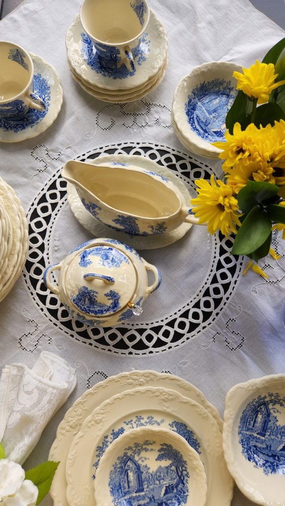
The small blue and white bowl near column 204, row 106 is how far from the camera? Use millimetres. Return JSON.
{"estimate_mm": 1035}
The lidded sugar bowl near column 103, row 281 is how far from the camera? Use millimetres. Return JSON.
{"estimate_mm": 897}
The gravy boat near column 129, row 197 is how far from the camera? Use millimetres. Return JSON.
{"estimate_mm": 996}
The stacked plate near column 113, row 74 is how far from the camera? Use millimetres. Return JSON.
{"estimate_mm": 1038}
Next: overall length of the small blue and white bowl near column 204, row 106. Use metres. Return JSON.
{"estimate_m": 0.139}
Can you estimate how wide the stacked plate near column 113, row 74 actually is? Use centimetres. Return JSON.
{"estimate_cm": 14.9}
